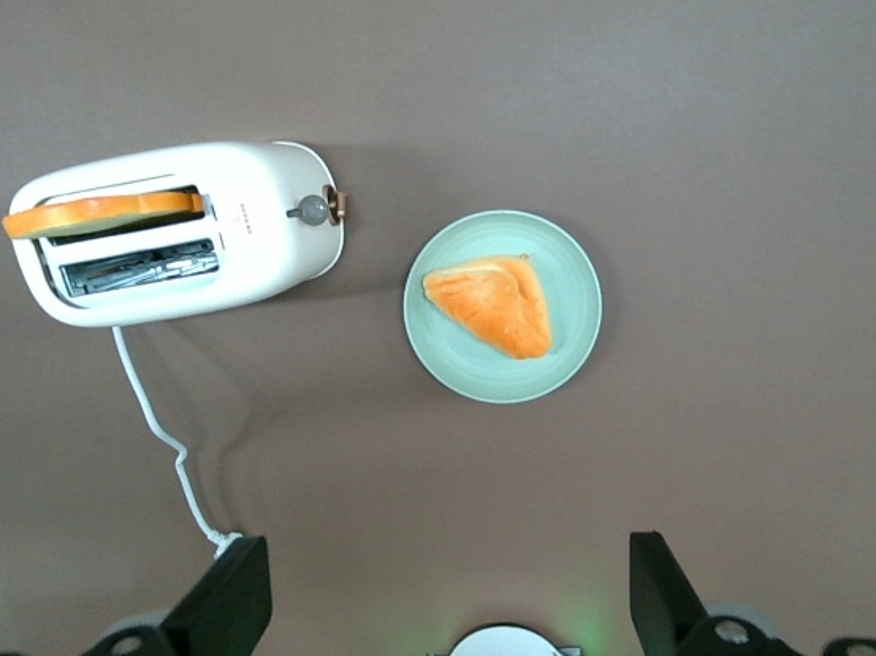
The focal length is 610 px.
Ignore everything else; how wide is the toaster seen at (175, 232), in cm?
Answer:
Approx. 12.9 centimeters.
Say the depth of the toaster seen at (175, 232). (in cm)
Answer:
Approx. 46.6 centimeters.
